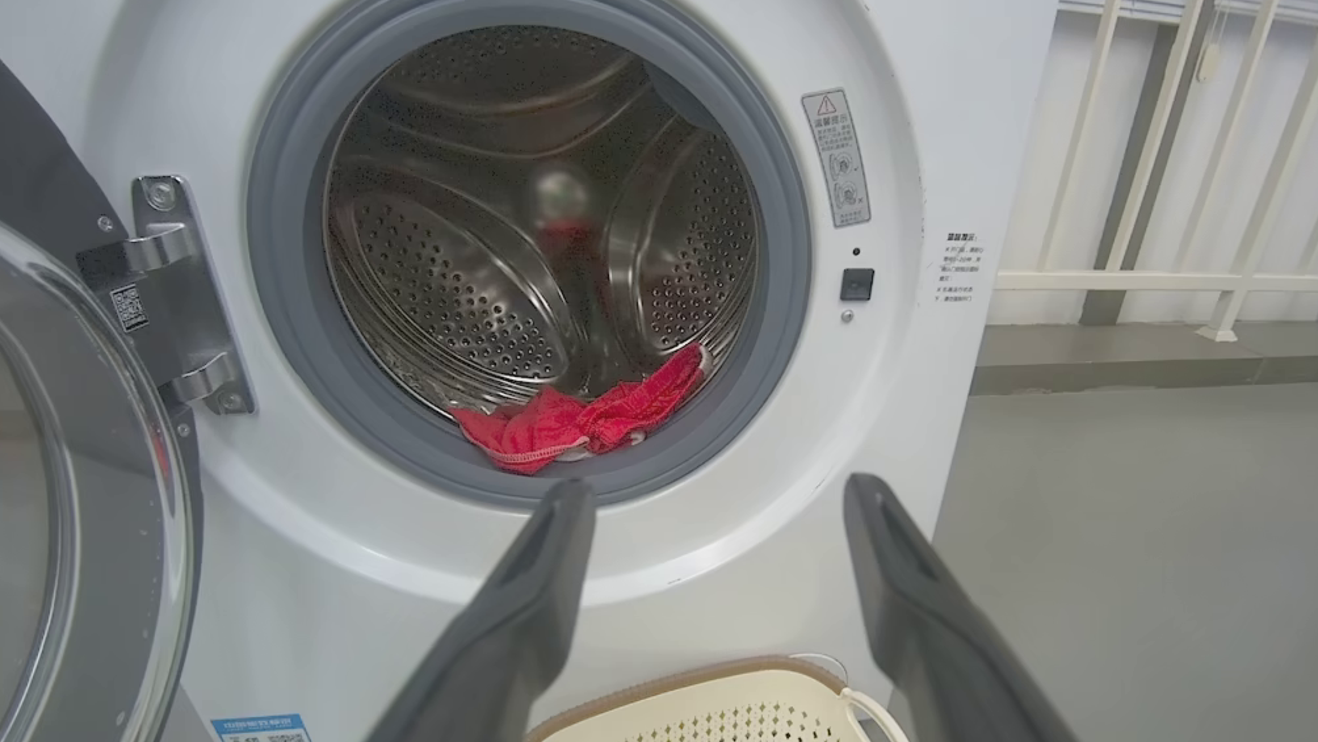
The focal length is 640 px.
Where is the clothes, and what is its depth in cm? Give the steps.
Position in the image: (579, 419)
Opposite edges: (476, 445), (695, 386)
Size in pixels = sqrt((695 - 476)**2 + (445 - 386)**2) = 227 px
Actual size ~ 17.7 cm
Depth = focal length * actual size / size in pixels = 640 * 17.7 / 227 = 49.9 cm
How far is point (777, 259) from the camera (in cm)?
42.1
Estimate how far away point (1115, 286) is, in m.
1.60
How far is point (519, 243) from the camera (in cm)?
73.5
